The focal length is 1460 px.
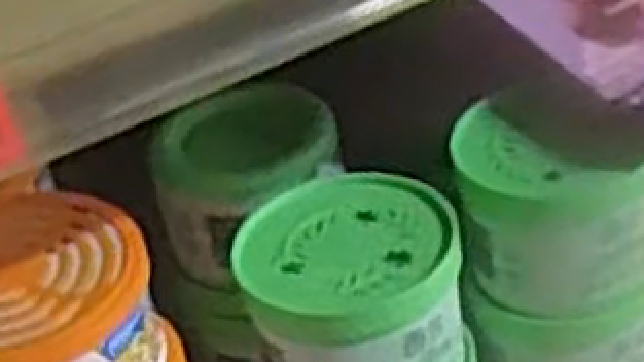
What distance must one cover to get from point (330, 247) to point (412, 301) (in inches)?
1.32

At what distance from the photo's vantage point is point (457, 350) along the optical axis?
0.44m

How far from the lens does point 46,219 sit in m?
0.39

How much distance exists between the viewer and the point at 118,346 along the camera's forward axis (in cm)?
36.5

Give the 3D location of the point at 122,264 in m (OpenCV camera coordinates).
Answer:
(-0.050, 0.021, 0.374)

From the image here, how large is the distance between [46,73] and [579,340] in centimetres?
22.9

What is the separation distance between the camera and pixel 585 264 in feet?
1.47

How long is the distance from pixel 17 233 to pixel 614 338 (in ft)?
0.64

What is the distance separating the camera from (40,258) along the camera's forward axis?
0.38m

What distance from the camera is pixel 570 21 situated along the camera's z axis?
477mm

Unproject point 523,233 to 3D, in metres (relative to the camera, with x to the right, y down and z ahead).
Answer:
(0.062, 0.016, 0.450)

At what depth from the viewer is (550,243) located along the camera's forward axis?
1.463ft

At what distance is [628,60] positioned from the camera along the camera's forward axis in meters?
0.45

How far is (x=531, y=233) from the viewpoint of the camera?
448 mm

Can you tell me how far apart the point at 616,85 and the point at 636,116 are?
0.047 ft

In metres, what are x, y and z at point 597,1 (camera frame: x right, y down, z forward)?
(0.091, -0.059, 0.482)
